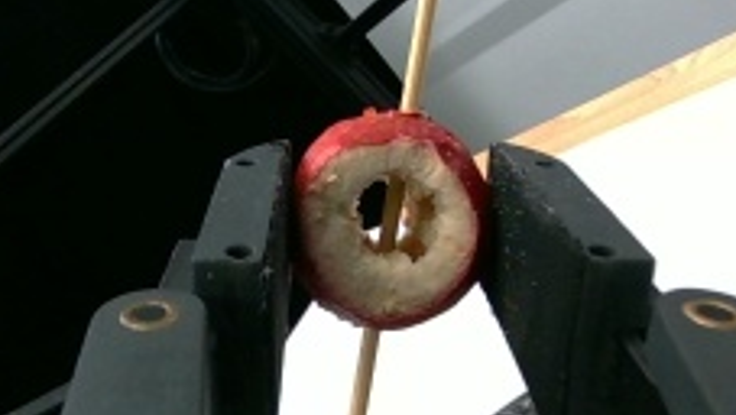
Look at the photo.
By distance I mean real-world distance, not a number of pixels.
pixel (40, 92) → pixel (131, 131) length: 0.19m
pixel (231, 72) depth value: 1.60m
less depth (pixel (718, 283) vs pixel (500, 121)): pixel (718, 283)
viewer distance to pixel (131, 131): 1.42m
